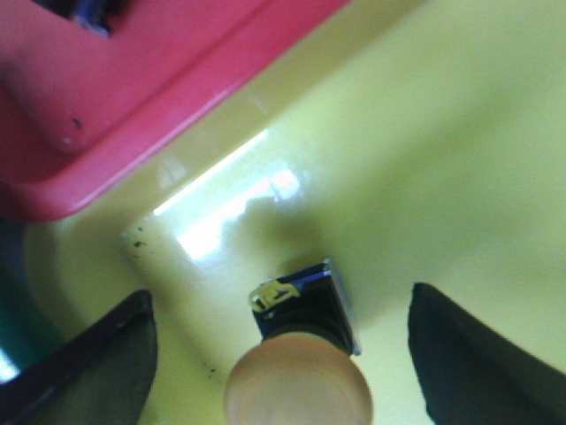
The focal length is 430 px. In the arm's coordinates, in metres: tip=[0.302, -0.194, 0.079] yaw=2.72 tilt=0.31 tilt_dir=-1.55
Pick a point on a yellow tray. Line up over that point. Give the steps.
Yellow tray: pixel (442, 133)
Going straight down, the gripper lands at: (306, 278)
Gap right in the picture ~ 0.052 m
Gap up in the picture ~ 0.053 m
Picture right, in the arm's axes = (cos(yaw), sin(yaw)) = (cos(2.72), sin(2.72)) = (-0.912, 0.409)
Picture up, in the arm's axes = (-sin(yaw), cos(yaw)) = (-0.409, -0.912)
Move = gap right * picture right + gap up * picture up = 0.052 * (-0.912, 0.409) + 0.053 * (-0.409, -0.912) = (-0.069, -0.027) m
Goal = tip + move = (0.302, -0.194) + (-0.069, -0.027) = (0.233, -0.221) m
Length of the move = sqrt((-0.069)**2 + (-0.027)**2) = 0.074 m
Lined up already (within 0.02 m)? 0.074 >= 0.02, so no
